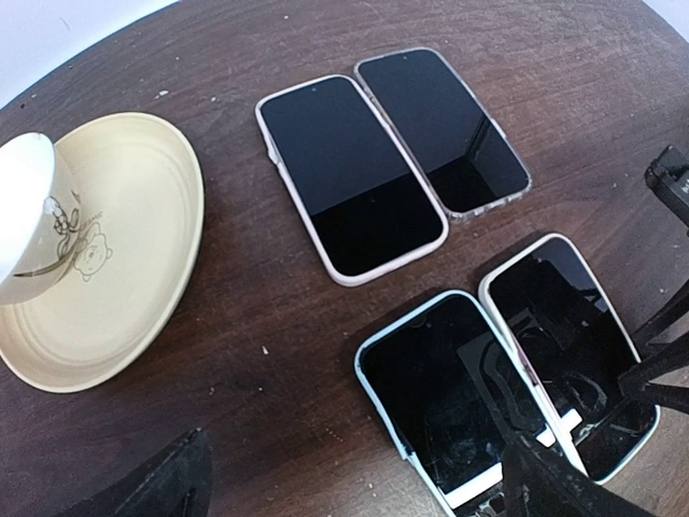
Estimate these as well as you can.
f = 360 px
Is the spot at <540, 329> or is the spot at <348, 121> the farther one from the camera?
The farther one is the spot at <348, 121>.
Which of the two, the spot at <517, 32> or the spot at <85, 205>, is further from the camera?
Farther: the spot at <517, 32>
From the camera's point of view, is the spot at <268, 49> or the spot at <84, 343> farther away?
The spot at <268, 49>.
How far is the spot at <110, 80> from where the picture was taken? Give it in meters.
Roughly 0.271 m from the viewpoint.
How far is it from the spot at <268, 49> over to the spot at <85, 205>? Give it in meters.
Straight line: 0.200 m.
